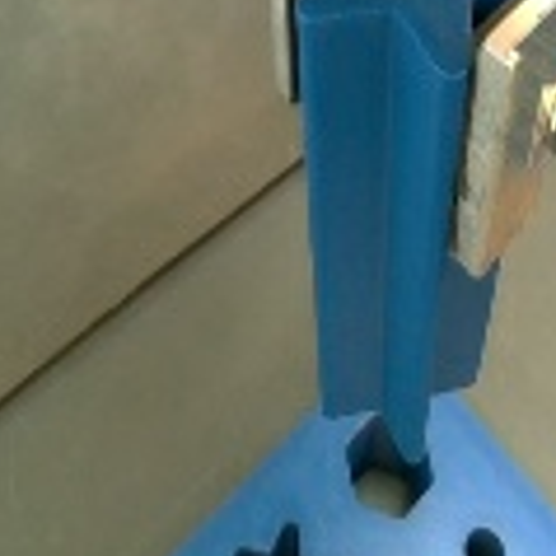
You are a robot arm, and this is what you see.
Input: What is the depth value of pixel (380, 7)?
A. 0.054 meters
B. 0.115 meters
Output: B
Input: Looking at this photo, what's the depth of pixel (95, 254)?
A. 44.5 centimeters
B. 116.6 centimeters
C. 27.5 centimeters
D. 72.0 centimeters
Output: A
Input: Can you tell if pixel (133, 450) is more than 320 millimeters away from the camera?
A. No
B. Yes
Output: B
